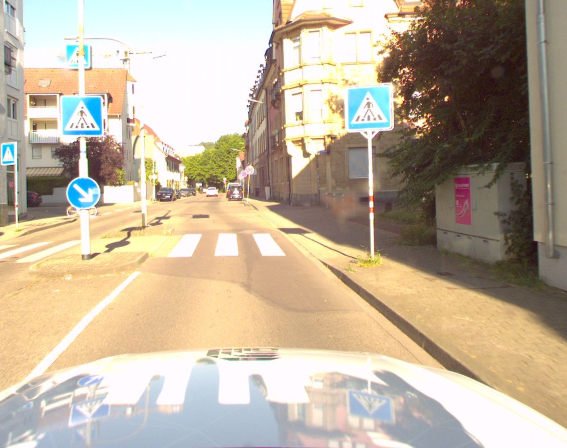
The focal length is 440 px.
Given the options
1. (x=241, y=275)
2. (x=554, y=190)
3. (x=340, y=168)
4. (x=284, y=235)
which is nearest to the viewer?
(x=554, y=190)

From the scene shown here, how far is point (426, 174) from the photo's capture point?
30.4 feet

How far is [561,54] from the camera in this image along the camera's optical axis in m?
5.59

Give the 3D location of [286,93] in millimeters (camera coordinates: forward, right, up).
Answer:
(26213, 49, 7832)

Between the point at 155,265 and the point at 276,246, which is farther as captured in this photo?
the point at 276,246

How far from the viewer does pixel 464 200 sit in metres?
8.27

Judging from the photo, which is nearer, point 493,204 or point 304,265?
point 493,204

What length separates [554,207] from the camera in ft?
19.6

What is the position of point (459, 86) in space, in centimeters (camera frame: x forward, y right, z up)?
(779, 299, 237)

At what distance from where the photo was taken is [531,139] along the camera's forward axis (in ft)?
20.4

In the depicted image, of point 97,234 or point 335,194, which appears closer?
point 97,234

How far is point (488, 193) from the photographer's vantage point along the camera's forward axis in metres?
7.54

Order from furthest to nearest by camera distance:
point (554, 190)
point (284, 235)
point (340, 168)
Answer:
point (340, 168) > point (284, 235) > point (554, 190)

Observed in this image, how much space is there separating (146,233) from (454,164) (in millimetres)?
8766

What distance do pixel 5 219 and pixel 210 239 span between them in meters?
10.8

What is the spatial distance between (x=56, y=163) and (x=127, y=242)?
3935cm

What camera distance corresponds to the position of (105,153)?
4142cm

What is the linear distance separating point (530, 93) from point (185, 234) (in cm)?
974

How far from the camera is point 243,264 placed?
27.2ft

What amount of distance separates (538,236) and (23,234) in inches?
605

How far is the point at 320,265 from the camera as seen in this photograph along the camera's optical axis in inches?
338

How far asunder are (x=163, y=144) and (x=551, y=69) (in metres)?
75.1

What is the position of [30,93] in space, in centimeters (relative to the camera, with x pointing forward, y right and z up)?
(4223, -2665, 1336)
